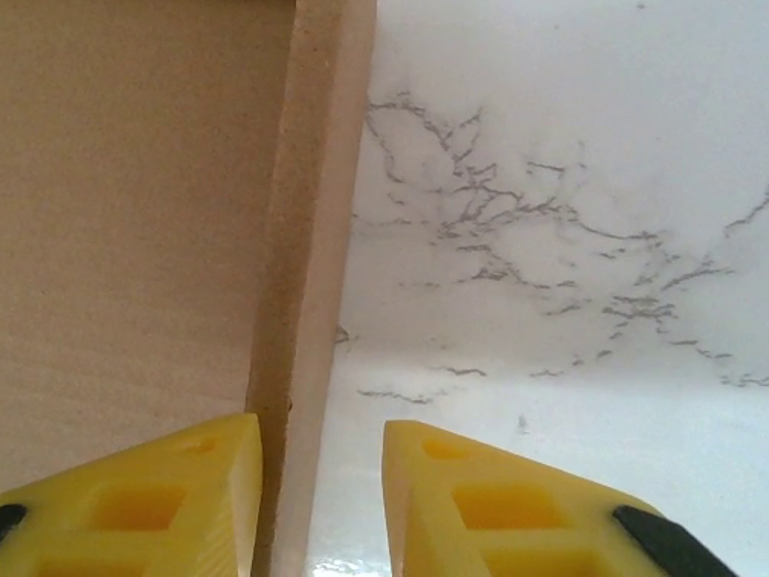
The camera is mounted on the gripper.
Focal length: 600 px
How far must the fingertips go to be at the box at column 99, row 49, in metres? 0.110
